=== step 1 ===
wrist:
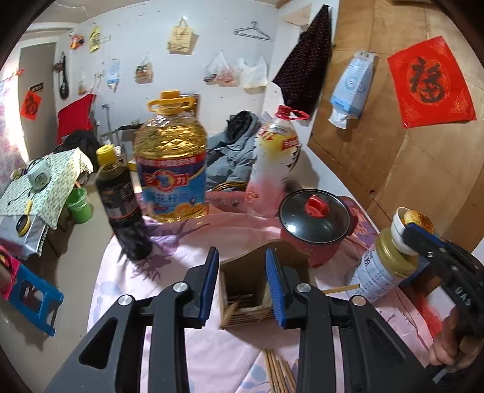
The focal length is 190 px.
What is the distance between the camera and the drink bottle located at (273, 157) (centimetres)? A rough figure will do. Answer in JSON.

{"result_cm": 40}

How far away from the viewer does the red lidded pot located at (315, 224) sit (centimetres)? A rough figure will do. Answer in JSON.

{"result_cm": 37}

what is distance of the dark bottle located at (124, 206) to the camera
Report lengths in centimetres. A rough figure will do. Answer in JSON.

{"result_cm": 29}

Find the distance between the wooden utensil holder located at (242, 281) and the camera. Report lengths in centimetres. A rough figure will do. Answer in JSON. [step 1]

{"result_cm": 28}

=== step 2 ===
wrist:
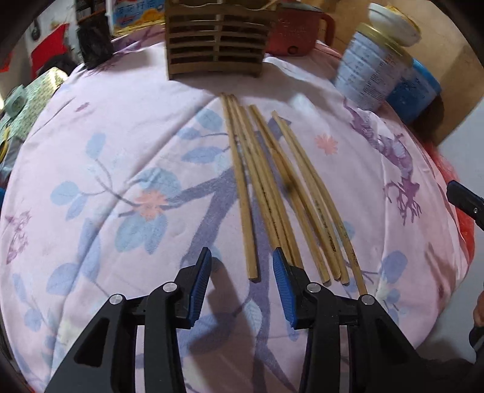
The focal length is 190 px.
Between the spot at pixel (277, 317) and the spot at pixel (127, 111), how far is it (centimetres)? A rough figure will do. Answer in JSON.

{"result_cm": 27}

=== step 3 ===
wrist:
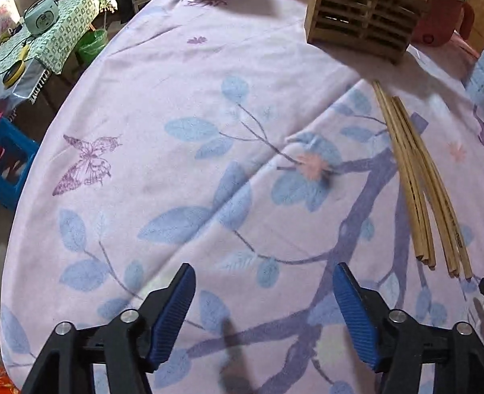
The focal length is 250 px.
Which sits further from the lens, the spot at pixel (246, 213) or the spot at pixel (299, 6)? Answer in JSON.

{"result": "spot at pixel (299, 6)"}

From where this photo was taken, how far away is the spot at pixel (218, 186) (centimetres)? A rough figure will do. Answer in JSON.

{"result_cm": 18}

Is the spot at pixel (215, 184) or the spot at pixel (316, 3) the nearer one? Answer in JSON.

{"result": "spot at pixel (215, 184)"}

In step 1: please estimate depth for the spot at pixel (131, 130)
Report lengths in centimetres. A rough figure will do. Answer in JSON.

{"result_cm": 187}

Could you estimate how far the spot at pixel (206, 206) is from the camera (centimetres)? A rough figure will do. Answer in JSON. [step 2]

{"result_cm": 15}

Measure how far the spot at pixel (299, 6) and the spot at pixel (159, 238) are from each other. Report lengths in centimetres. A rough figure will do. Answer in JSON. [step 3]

{"result_cm": 42}

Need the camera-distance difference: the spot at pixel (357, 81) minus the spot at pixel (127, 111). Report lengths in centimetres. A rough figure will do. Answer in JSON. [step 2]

{"result_cm": 7}

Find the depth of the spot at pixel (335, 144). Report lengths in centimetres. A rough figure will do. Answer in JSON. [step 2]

{"result_cm": 21}

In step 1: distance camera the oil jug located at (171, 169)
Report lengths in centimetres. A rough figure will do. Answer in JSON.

{"result_cm": 35}

